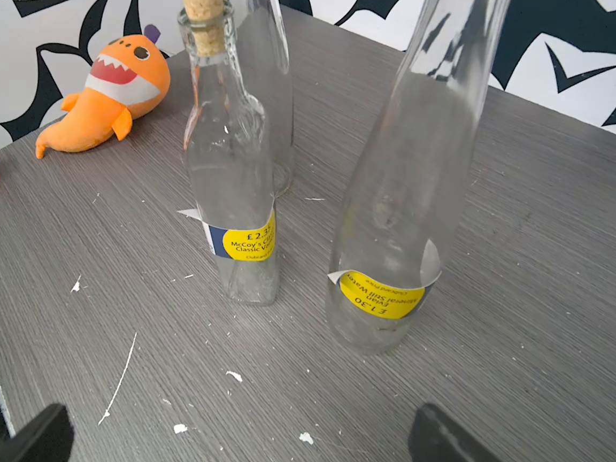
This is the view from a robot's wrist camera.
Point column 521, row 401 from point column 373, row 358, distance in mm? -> Approximately 111 mm
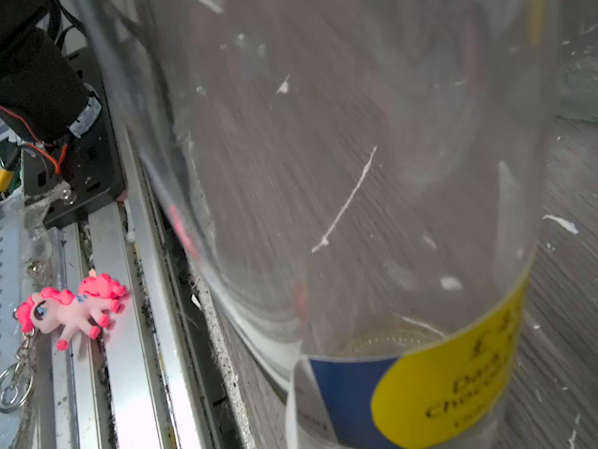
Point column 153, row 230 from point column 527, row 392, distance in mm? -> Approximately 217 mm
